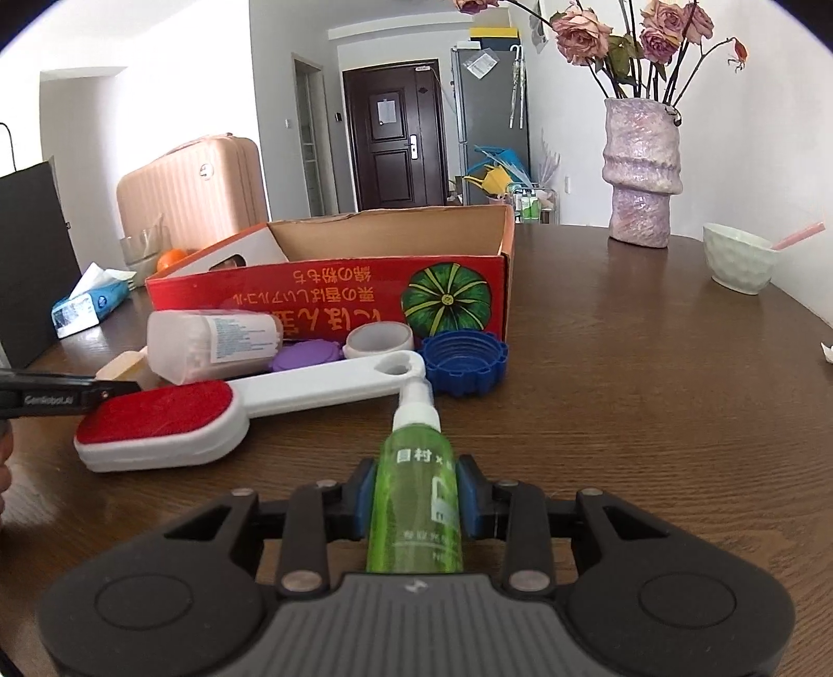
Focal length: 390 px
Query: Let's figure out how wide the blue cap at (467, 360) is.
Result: 4.7 cm.
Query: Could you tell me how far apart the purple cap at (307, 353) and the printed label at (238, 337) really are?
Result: 5.0 cm.
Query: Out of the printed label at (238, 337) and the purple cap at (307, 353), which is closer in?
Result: The printed label.
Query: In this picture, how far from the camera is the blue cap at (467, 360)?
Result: 22.4 cm.
